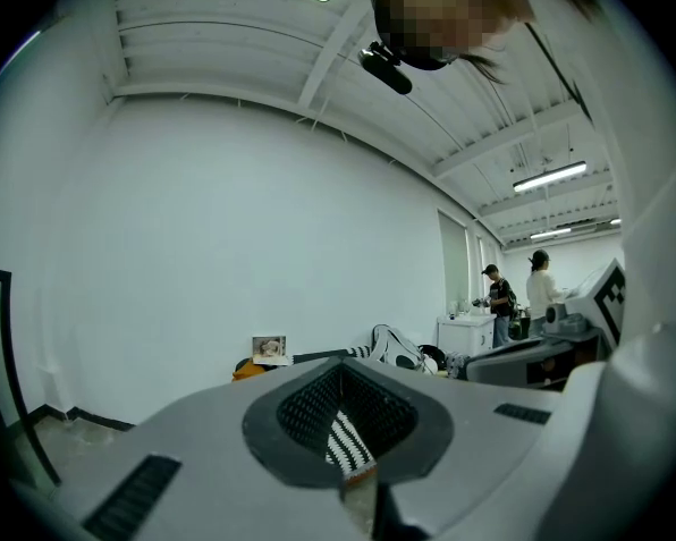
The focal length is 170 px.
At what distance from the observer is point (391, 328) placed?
144.2 cm

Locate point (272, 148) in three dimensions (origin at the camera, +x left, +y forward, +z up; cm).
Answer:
(57.1, 125.5, 106.8)

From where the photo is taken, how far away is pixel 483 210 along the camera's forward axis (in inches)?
110.47

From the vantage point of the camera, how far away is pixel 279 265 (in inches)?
45.06

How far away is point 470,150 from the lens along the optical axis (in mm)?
1587

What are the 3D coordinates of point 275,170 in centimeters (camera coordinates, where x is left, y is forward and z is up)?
(51.4, 123.5, 81.3)

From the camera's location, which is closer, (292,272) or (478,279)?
(292,272)

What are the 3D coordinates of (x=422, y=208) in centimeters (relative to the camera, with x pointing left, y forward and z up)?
(-116.8, 214.8, 86.9)

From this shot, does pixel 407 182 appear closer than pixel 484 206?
Yes

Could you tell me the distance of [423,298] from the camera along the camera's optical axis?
1815mm

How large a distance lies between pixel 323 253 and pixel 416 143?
1.90 meters

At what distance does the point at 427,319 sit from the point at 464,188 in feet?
7.78

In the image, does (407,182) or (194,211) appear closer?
(194,211)

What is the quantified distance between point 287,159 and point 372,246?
3.601 ft

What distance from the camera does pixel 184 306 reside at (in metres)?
0.82

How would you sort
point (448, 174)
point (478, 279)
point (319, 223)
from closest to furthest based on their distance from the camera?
point (319, 223) → point (448, 174) → point (478, 279)

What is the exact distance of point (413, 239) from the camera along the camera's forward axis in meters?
1.90

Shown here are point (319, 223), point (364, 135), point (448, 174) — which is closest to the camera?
point (319, 223)

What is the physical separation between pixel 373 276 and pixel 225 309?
1.19 meters

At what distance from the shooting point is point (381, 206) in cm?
173.7

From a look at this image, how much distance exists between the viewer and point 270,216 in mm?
1166

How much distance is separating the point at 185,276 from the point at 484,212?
4.59 meters

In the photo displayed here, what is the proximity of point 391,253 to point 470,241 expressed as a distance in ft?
7.62
